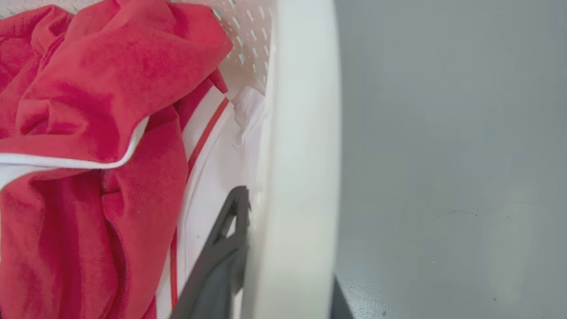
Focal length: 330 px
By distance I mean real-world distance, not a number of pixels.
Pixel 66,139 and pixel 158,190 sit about 4.0 cm from each other.
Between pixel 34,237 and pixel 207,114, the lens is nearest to pixel 34,237.
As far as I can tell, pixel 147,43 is 11.2 cm from the camera.
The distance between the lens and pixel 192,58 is 12.2 cm.
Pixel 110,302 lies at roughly 13.5 cm from the camera.
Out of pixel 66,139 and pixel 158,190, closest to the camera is pixel 66,139.
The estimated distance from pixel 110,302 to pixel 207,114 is 9.1 cm.
